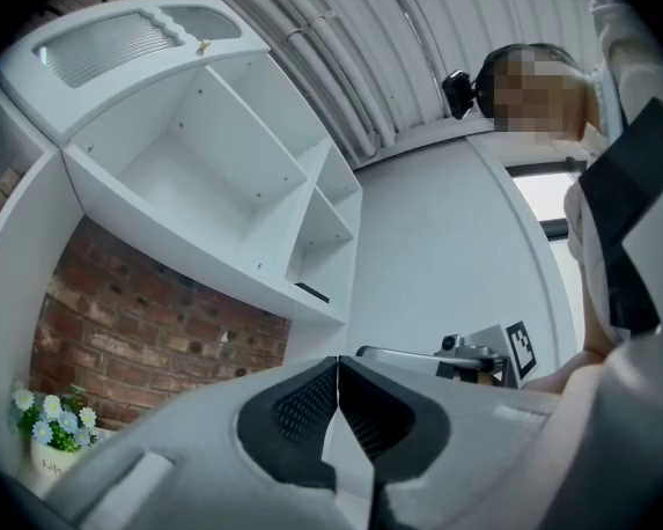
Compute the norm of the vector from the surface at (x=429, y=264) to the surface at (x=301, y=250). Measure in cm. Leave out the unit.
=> 62.3
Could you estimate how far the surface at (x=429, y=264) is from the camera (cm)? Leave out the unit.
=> 79.1
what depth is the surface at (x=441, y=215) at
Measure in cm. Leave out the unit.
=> 87.5
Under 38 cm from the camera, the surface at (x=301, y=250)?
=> no
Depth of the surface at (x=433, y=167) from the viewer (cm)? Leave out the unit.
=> 109.0
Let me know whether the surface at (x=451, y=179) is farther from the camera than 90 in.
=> no
